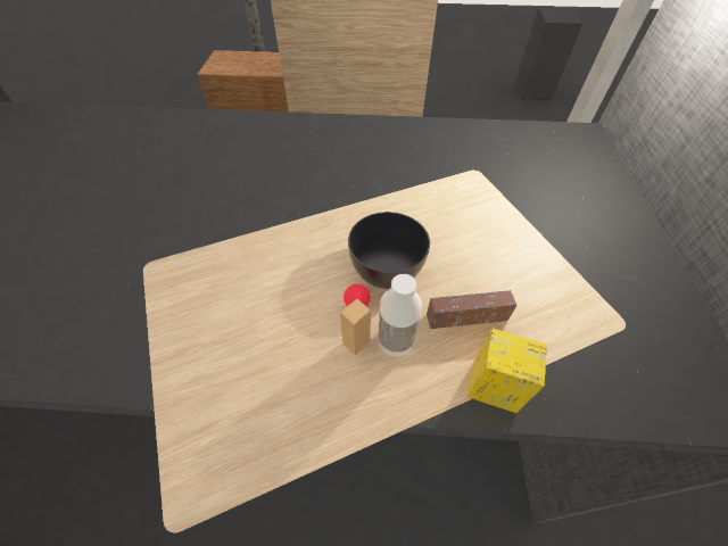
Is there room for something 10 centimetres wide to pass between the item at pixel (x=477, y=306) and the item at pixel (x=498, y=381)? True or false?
false
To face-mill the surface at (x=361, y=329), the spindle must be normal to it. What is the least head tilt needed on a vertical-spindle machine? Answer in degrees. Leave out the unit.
90
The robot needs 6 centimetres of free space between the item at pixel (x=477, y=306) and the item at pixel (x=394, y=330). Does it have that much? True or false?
false
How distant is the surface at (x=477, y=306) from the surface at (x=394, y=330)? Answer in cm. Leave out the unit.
14
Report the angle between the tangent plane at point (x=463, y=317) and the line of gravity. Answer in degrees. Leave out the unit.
0
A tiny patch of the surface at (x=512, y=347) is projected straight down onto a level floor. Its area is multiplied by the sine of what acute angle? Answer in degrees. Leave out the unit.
90
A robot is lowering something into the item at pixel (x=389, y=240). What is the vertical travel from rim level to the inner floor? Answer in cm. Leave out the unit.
6
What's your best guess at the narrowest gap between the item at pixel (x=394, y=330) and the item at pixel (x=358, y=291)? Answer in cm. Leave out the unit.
4
